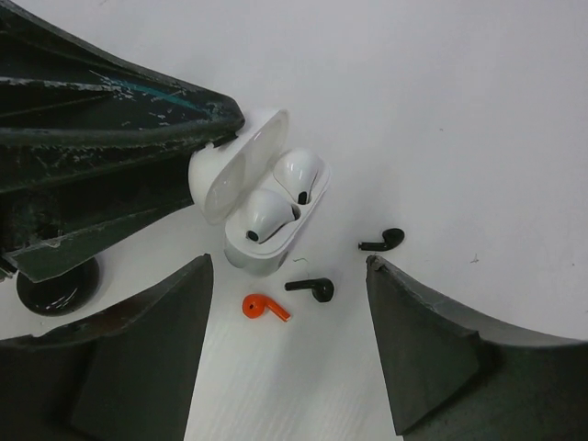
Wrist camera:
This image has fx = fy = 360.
the white earbud near (297, 170) sideways correction:
right: 0.003 m
the black earbud near (392, 236) forward offset from fingertips along the gripper's pointing direction:
0.067 m
the black earbud near (392, 236) left-right relation to gripper:
right
